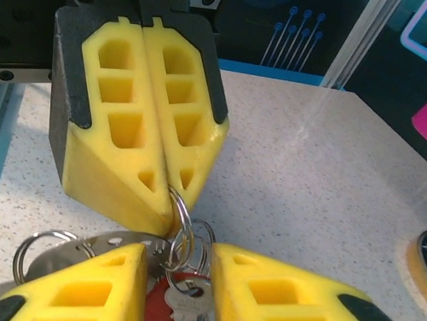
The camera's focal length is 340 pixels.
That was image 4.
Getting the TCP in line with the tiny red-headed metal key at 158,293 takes 0.6 centimetres left and 1.3 centimetres down.
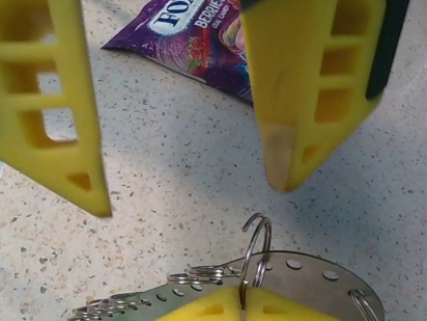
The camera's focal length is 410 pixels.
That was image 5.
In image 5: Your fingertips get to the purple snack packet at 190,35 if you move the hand 4.3 centimetres left, 1.4 centimetres up and 28.1 centimetres forward.
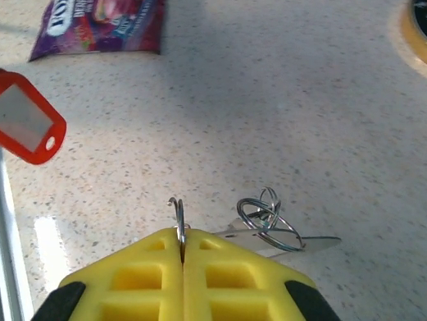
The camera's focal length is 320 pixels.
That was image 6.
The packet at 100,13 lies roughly 35.5 centimetres from the fingertips.
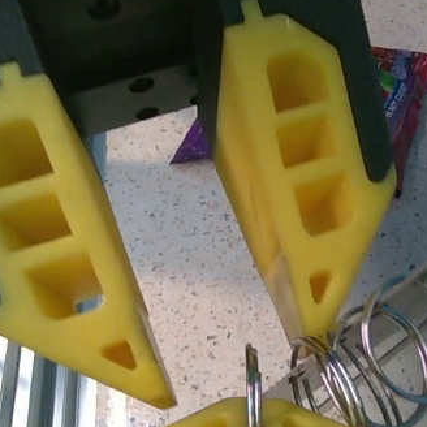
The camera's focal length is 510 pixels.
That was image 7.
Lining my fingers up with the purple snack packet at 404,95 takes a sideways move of 10.4 centimetres right.
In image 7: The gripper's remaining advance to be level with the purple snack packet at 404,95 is 29.0 centimetres.
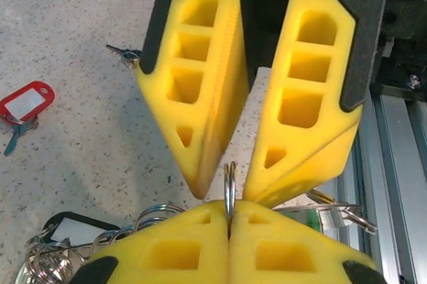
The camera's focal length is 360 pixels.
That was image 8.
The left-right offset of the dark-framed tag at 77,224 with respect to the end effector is 8.9 centimetres left.
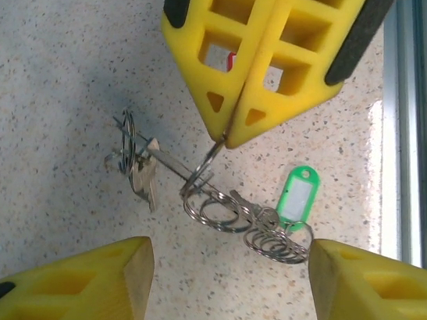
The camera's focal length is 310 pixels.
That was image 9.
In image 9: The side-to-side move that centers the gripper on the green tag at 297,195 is 4.8 centimetres right.
